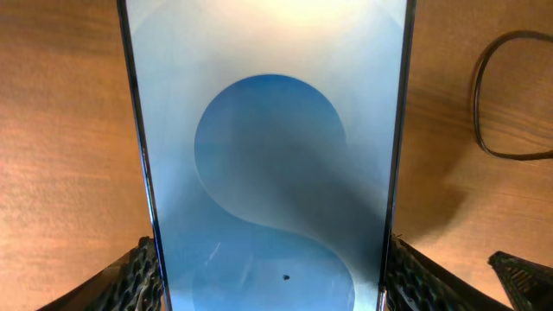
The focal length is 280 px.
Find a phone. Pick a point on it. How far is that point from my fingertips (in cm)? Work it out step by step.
Where the fingertips would meet: at (274, 255), depth: about 9.5 cm
Phone: at (268, 78), depth: about 7.6 cm
Forward = object depth - fingertip depth = 7.6 - 9.5 = -1.9 cm
Right of the fingertips: about -0.1 cm
Down from the fingertips: about -5.5 cm
Straight-line distance = sqrt(forward^2 + right^2 + down^2) = sqrt((-1.9)^2 + (-0.1)^2 + (-5.5)^2) = 5.8 cm
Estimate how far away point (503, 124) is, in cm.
32.7
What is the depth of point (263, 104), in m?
0.077
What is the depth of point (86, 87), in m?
0.217
